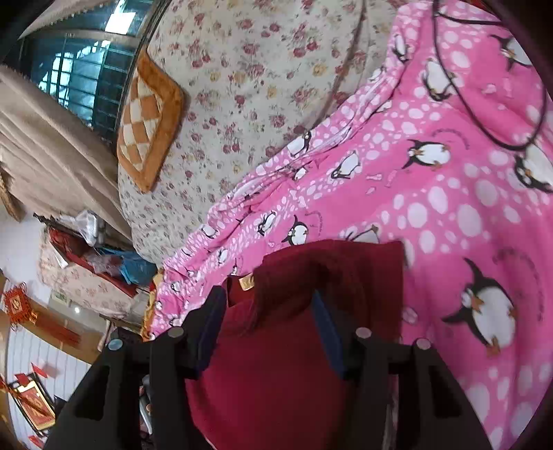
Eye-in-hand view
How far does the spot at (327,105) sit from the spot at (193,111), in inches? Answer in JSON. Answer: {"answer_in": 12.1}
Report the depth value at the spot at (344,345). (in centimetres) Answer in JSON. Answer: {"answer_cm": 7.2}
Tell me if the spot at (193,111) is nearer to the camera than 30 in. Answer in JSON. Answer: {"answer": true}
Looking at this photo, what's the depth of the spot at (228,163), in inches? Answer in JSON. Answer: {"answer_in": 17.1}
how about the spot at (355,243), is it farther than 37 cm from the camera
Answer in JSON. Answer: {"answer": false}
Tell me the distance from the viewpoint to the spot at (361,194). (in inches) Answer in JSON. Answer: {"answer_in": 7.8}
